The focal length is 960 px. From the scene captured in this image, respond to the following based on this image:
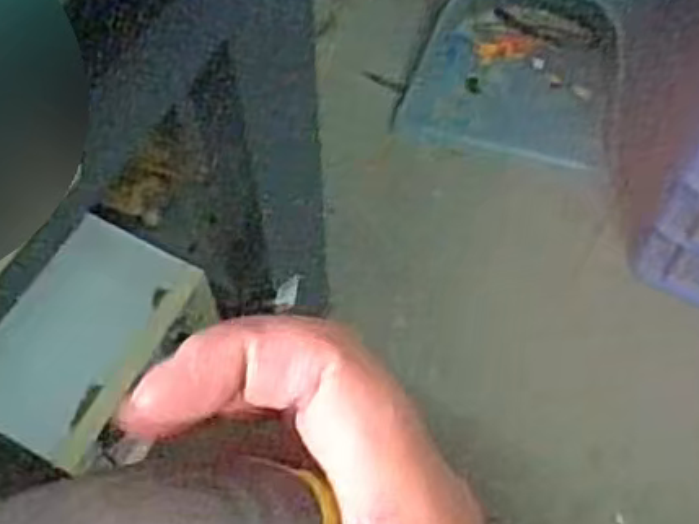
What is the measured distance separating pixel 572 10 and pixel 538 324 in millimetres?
453

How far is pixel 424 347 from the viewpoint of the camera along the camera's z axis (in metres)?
1.181

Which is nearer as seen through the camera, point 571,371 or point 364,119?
point 571,371

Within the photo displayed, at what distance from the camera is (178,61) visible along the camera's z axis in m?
1.013

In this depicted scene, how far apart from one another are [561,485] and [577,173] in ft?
1.291

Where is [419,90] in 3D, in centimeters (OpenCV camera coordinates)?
(9.4, -23.2, 129.8)

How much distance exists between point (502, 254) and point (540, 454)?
9.84 inches

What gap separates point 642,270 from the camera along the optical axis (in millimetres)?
1148

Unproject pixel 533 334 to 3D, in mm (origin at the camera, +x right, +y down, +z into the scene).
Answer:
(221, 87, 1148)

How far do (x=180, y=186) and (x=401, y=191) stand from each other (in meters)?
0.330

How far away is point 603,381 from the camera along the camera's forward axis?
1.103m

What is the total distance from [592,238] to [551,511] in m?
0.333

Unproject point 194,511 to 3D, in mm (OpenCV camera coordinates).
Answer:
(-28, 46, 172)

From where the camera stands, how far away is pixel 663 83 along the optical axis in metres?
1.268

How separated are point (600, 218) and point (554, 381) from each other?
0.215 meters

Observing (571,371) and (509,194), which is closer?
(571,371)

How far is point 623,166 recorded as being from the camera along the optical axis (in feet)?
4.013

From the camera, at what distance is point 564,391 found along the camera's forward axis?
3.674ft

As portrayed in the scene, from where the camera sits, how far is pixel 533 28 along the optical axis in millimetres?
1331

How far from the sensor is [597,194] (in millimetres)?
1204
